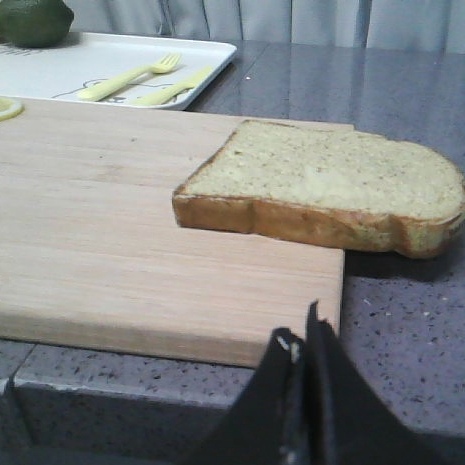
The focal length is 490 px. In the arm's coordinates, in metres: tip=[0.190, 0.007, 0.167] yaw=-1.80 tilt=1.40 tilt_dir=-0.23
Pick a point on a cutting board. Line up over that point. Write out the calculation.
Cutting board: pixel (87, 262)
Spot straight below the gripper: below the image
Error right in the image: about -0.095 m
Error up in the image: about 0.097 m
Image right, in the arm's axes = (cos(yaw), sin(yaw)) = (cos(-1.80), sin(-1.80)) = (-0.227, -0.974)
Image up, in the arm's axes = (-sin(yaw), cos(yaw)) = (0.974, -0.227)
Move = error right * image right + error up * image up = -0.095 * (-0.227, -0.974) + 0.097 * (0.974, -0.227) = (0.116, 0.071) m
Target = tip + move = (0.190, 0.007) + (0.116, 0.071) = (0.306, 0.078) m
Length of the move = sqrt(0.116^2 + 0.071^2) = 0.136 m
Lined up before the move (within 0.02 m)? 0.136 >= 0.02, so no
